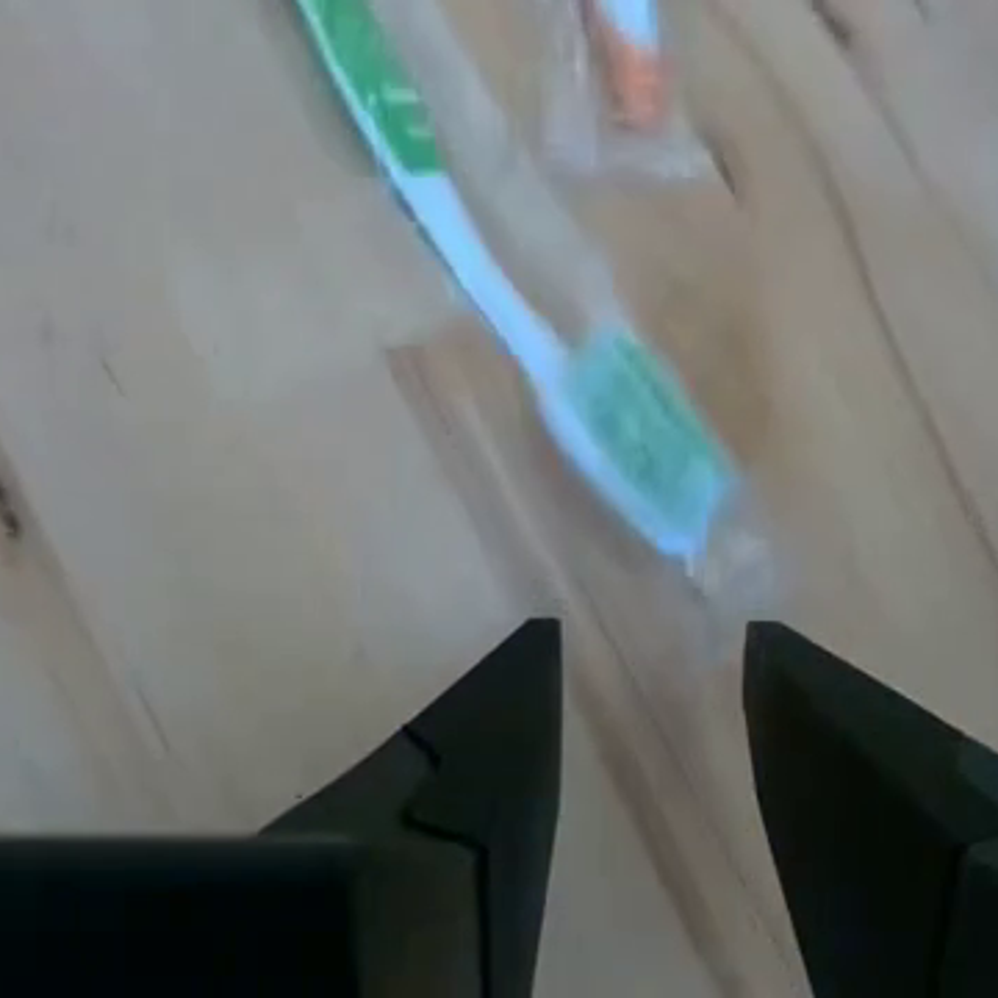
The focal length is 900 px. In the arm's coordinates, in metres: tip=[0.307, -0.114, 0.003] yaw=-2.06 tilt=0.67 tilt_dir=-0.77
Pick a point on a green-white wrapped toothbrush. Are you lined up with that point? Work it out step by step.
Green-white wrapped toothbrush: pixel (517, 309)
Going straight down, the gripper lands at: (619, 667)
Gap right in the picture: about -0.016 m
Gap up in the picture: about 0.053 m
Picture right, in the arm's axes = (cos(yaw), sin(yaw)) = (cos(-2.06), sin(-2.06)) = (-0.470, -0.883)
Picture up, in the arm's axes = (-sin(yaw), cos(yaw)) = (0.883, -0.470)
Move = gap right * picture right + gap up * picture up = -0.016 * (-0.470, -0.883) + 0.053 * (0.883, -0.470) = (0.054, -0.011) m
Target = tip + move = (0.307, -0.114) + (0.054, -0.011) = (0.361, -0.125) m
Distance to move = sqrt(0.054^2 + (-0.011)^2) = 0.055 m
Lined up (within 0.02 m)? 0.055 >= 0.02, so no
